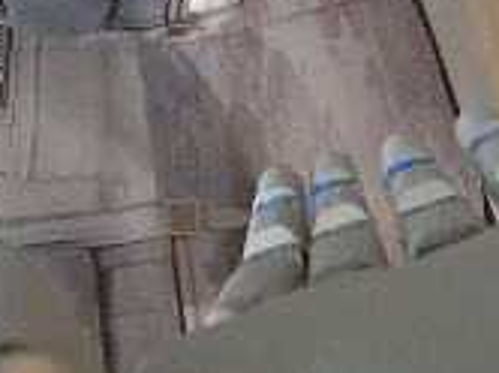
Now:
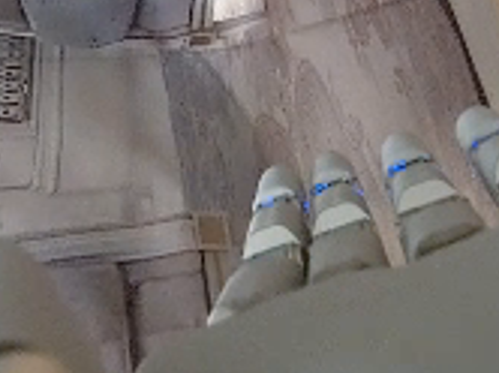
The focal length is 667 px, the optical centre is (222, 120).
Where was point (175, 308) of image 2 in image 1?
[146, 293]
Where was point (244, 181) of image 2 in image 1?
[218, 171]
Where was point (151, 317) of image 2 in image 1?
[122, 302]
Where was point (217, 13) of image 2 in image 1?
[194, 4]
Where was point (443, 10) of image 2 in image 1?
[413, 4]
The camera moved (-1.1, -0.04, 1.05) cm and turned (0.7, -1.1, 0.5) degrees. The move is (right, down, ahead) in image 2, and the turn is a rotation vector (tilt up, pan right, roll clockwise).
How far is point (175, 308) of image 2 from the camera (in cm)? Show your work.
In image 1: (146, 293)
Lens distortion: small, but non-square pixels can throw off triangulation
Estimated depth ≈ 42.3 cm
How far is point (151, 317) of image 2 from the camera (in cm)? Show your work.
In image 1: (122, 302)
Lens distortion: small, but non-square pixels can throw off triangulation
Estimated depth ≈ 41.9 cm
